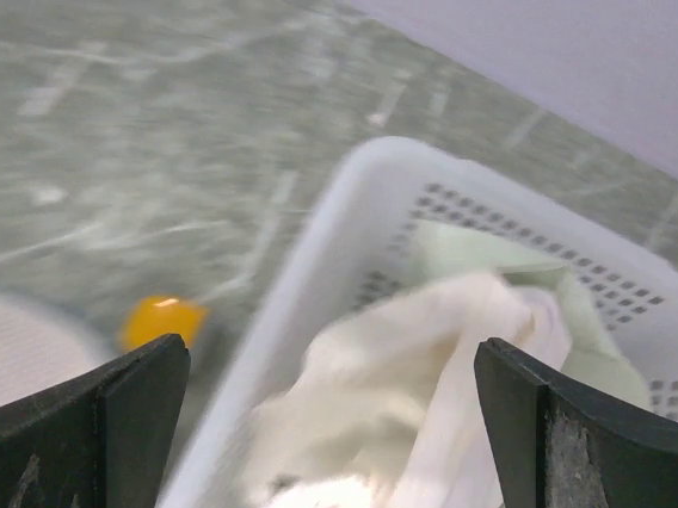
- Would the white basket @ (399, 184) remain out ahead of the end effector after it moves 0.3m forward? Format: JSON
- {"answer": false}
- Please estimate how far the small yellow block lies ahead of the gripper tips along its pointing axis. (in m) Format: JSON
- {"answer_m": 0.115}
- On which side, left or right, of the fingers is the white basket? Format: JSON
- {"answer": "right"}
- how much do we shift the wrist sideways to center the fingers on the small yellow block
(in m) Format: JSON Use signs: + is right.
- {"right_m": -0.111}
